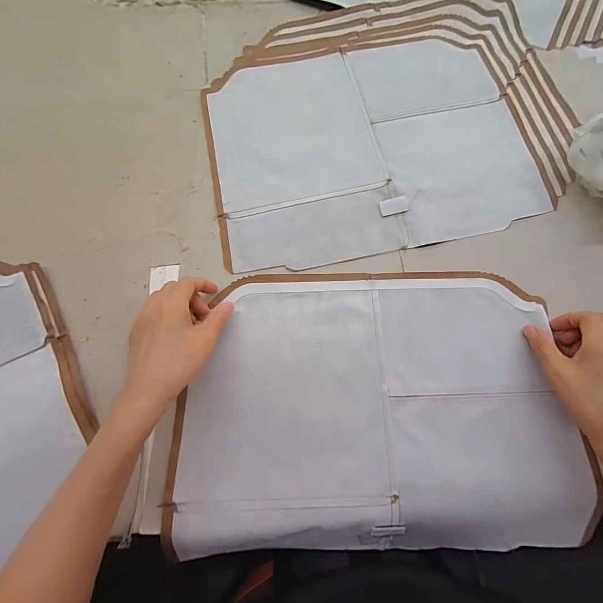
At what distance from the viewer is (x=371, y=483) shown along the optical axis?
1.014ft

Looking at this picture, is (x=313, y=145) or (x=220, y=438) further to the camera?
(x=313, y=145)

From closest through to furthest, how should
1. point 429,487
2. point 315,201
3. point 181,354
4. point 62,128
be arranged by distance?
point 181,354, point 429,487, point 315,201, point 62,128

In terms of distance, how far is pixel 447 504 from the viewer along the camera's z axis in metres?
0.302

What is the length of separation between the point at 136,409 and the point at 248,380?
0.111 m

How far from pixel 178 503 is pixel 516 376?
1.193 ft

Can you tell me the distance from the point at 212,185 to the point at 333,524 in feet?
1.322

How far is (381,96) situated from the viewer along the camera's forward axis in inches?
16.75

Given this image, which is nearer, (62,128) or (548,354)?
(548,354)

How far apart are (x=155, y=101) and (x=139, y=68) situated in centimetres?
6.7

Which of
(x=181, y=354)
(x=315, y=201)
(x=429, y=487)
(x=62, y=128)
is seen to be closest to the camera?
(x=181, y=354)

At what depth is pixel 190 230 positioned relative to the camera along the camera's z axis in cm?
39.6

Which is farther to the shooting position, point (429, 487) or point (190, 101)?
point (190, 101)

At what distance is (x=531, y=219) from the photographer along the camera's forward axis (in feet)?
1.290

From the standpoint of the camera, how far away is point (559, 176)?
1.310ft

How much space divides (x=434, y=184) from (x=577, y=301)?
22.6 cm

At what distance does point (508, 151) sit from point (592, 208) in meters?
0.127

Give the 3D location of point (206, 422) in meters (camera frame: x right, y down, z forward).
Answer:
(-0.095, 0.122, 0.330)

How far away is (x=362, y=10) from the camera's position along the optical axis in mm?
477

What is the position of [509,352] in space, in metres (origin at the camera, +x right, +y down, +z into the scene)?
(0.231, 0.056, 0.342)

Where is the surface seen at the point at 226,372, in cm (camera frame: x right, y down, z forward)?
(-7.8, 7.5, 34.1)

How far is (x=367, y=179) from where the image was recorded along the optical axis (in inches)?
15.36

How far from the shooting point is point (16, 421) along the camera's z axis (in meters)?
0.323
